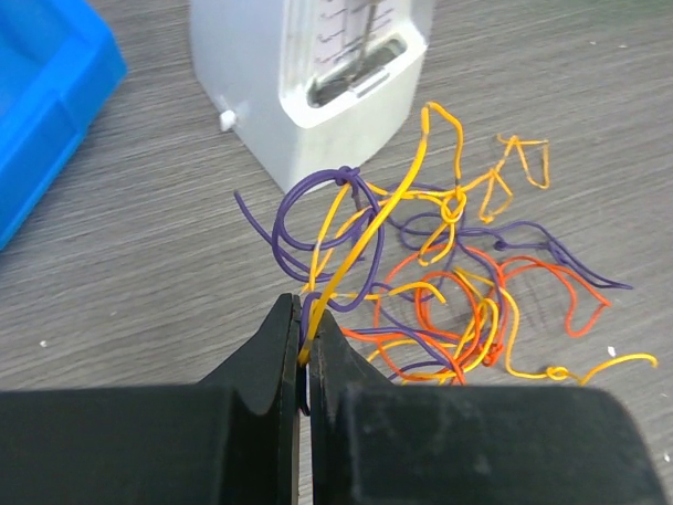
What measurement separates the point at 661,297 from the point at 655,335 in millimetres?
23

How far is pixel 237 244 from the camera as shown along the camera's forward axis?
0.26 m

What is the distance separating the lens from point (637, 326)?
0.925ft

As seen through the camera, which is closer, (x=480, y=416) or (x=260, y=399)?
(x=480, y=416)

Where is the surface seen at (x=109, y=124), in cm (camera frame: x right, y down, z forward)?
(-12.8, -7.2, 26.3)

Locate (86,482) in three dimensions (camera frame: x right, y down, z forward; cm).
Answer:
(-1.6, 1.5, 3.0)

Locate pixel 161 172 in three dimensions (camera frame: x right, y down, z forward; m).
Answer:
(-0.097, -0.044, 0.261)

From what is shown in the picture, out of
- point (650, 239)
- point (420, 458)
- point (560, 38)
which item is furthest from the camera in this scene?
point (560, 38)

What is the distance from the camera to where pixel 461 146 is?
0.961 feet

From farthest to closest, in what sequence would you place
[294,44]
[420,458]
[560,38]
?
1. [560,38]
2. [294,44]
3. [420,458]

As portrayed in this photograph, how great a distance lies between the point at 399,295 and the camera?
0.26m

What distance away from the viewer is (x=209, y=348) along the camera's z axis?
0.24 metres

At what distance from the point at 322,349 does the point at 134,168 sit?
8.04 inches

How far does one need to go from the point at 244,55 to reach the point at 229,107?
52 mm

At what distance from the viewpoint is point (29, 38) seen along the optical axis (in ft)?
0.78

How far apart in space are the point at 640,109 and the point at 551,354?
0.579 feet

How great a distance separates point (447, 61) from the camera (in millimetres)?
306

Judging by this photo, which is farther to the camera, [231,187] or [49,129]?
[231,187]

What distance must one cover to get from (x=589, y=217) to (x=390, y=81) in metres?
0.16

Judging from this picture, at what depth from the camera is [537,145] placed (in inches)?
11.87

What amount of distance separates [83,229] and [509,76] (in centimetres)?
27.2

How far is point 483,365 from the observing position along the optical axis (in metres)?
0.26

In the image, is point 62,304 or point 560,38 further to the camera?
point 560,38
